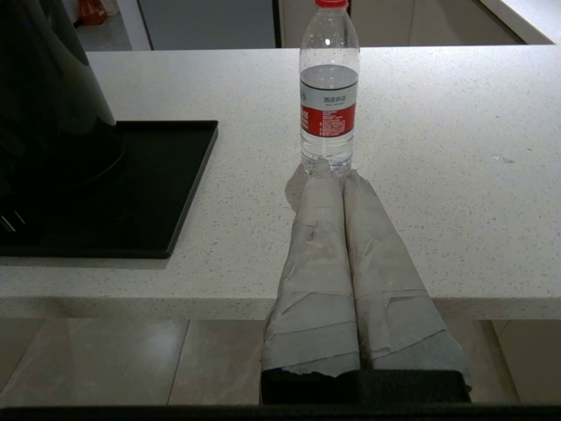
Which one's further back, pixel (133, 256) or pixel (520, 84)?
pixel (520, 84)

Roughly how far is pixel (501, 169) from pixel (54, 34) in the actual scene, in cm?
51.9 centimeters

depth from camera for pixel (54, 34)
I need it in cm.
38.7 centimeters

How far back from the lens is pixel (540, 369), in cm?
87.7 centimeters

